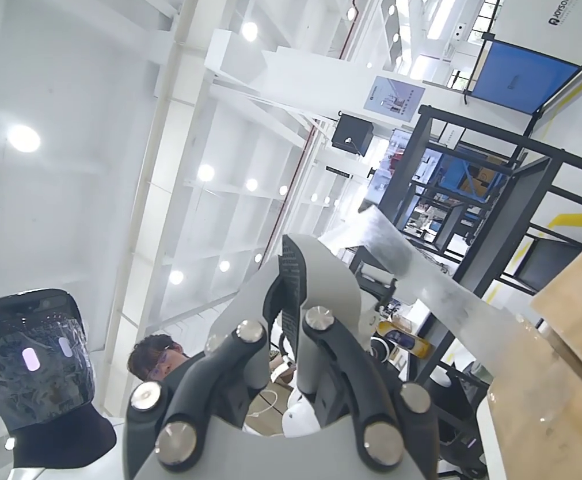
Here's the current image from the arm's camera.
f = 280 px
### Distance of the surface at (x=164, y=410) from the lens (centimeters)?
7

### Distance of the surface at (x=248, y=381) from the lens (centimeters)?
8

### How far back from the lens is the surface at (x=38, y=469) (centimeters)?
39

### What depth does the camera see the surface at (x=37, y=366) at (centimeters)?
43

